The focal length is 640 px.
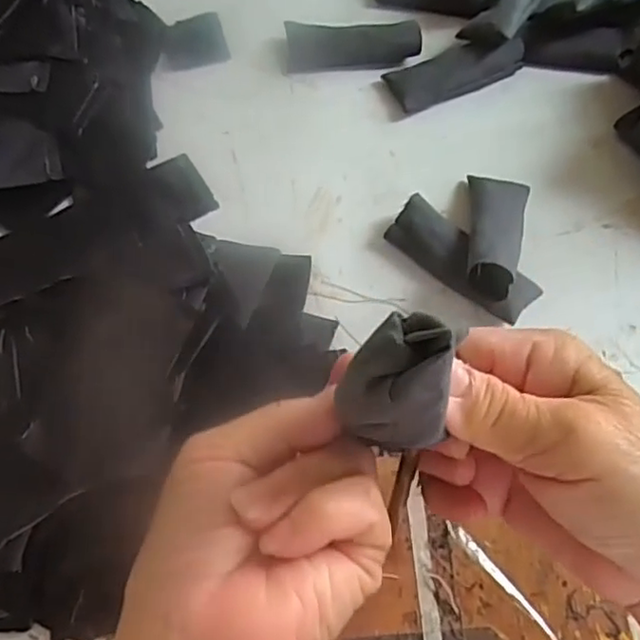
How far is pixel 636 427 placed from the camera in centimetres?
18.6

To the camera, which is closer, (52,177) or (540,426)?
(540,426)

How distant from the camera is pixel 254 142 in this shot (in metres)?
0.488

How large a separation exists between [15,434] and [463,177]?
1.117 feet

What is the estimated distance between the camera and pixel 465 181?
46.4 cm

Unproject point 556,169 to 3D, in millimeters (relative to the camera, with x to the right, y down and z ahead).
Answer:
(172, -109, 462)

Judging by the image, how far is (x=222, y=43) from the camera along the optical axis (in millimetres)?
533

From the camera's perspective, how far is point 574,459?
0.180 metres

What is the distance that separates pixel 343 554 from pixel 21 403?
249 mm

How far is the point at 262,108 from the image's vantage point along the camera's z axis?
503 mm

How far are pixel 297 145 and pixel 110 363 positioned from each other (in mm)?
223

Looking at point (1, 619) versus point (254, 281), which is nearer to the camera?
point (1, 619)

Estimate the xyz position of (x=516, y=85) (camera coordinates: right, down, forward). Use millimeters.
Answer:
(156, -186, 508)

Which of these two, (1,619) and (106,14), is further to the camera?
(106,14)

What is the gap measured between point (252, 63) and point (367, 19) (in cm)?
10.1

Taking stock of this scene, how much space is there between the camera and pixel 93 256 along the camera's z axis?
1.402 ft

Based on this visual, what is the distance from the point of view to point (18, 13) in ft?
1.571

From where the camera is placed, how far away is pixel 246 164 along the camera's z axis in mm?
477

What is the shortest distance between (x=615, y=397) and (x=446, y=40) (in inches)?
16.77

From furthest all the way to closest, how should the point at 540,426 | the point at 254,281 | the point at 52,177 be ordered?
the point at 52,177 > the point at 254,281 > the point at 540,426

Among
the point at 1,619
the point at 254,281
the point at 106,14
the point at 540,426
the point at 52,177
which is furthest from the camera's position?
the point at 106,14

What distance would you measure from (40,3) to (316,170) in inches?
9.70

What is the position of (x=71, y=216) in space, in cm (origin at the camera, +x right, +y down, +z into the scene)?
(-17.9, -7.4, 46.0)
